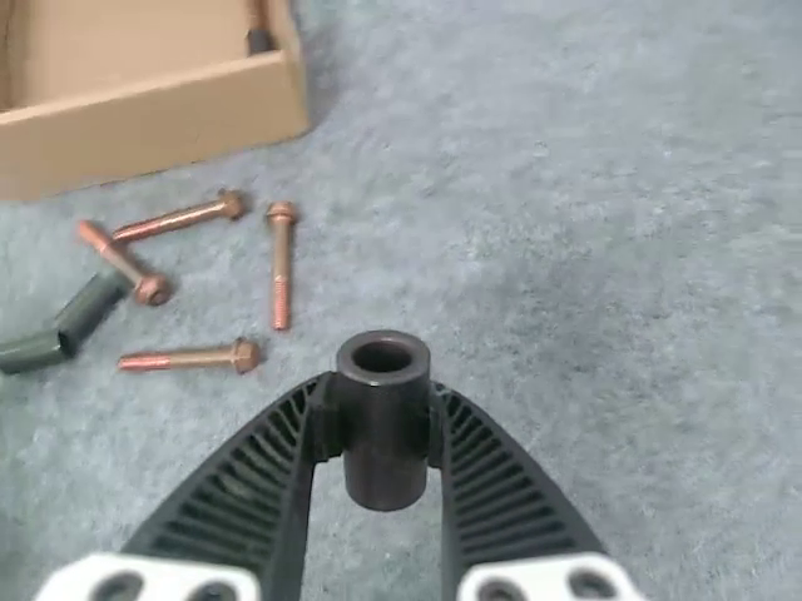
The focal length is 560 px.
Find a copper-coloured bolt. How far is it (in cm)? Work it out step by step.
Position in the image: (229, 205)
Edges: (119, 228), (244, 202)
Size in pixels = √((244 − 119)² + (228 − 202)²) = 128 px
Real size ≈ 7.3 cm
Distance = focal length × real size ÷ size in pixels = 560 × 7.3 ÷ 128 = 31.9 cm
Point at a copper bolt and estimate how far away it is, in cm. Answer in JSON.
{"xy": [152, 287], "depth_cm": 30.9}
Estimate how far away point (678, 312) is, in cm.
32.1
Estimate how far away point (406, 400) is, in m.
0.12
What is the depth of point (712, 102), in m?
0.37
